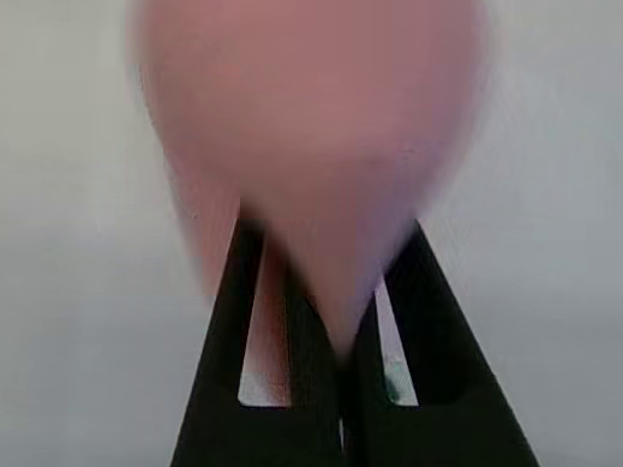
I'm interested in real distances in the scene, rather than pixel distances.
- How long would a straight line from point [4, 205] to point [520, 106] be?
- 15.4 cm.
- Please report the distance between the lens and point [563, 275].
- 24.4 cm.
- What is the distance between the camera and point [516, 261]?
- 24.0 cm.
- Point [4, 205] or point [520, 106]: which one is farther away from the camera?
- Point [520, 106].
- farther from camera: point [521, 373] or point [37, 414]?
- Point [521, 373].
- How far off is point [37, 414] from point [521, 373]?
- 14.1 cm.
